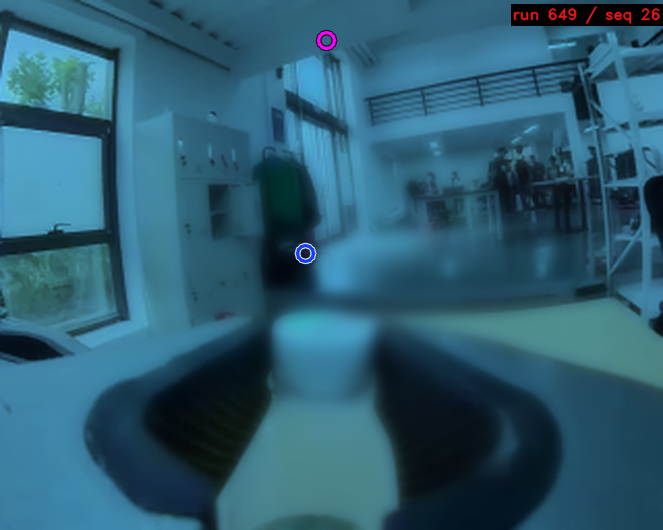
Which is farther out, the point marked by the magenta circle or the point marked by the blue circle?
the point marked by the blue circle
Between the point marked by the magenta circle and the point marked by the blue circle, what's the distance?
2.44 metres
